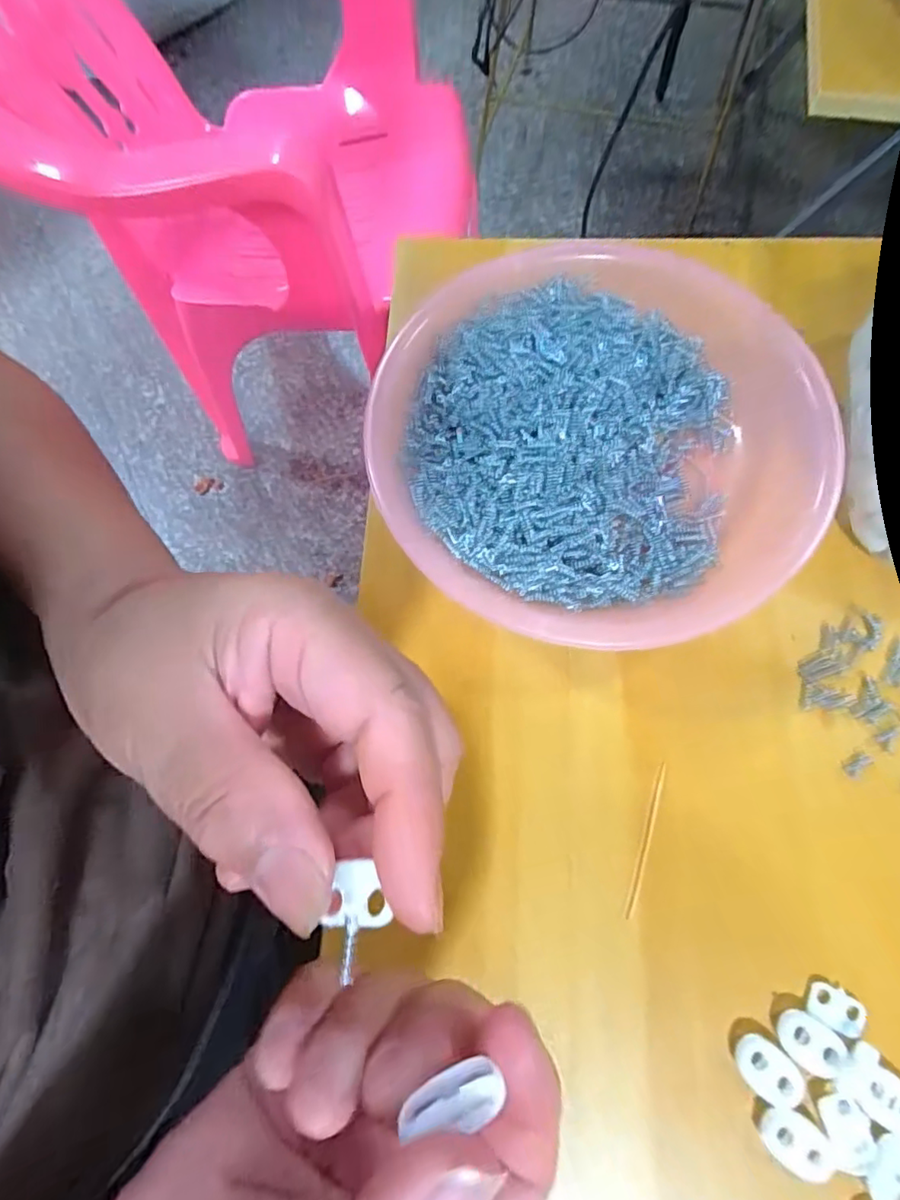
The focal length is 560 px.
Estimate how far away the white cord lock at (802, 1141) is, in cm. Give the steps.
Opposite edges: (763, 1110), (832, 1178)
Actual size ≈ 3.2 cm
Apparent size = √((832 - 763)² + (1178 - 1110)²) = 97 px
Distance = focal length · actual size / apparent size = 560 · 3.2 / 97 = 18.5 cm
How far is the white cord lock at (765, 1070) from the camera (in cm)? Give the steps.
Opposite edges: (738, 1040), (801, 1103)
Actual size ≈ 3.0 cm
Apparent size = √((801 - 738)² + (1103 - 1040)²) = 89 px
Distance = focal length · actual size / apparent size = 560 · 3.0 / 89 = 18.9 cm
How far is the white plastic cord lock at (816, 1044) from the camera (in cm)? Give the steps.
Opposite edges: (778, 1017), (843, 1068)
Actual size ≈ 2.8 cm
Apparent size = √((843 - 778)² + (1068 - 1017)²) = 83 px
Distance = focal length · actual size / apparent size = 560 · 2.8 / 83 = 18.9 cm
